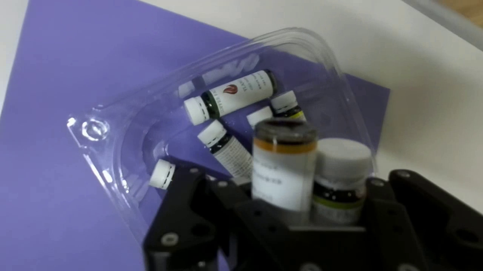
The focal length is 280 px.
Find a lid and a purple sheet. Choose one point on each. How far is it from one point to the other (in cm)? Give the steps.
Lid: pixel (195, 106), depth ~ 21.8 cm
Purple sheet: pixel (101, 45), depth ~ 21.7 cm
Gap across the image ~ 8.8 cm
Depth gap = 21.8 - 21.7 = 0.1 cm
Straight-line distance = sqrt(gap across the image**2 + depth gap**2) = sqrt(8.8**2 + 0.1**2) = 8.8 cm
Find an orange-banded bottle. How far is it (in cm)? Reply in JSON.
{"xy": [285, 136], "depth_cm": 10.5}
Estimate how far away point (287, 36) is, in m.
0.26
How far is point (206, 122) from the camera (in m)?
0.24
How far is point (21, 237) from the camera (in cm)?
20.9
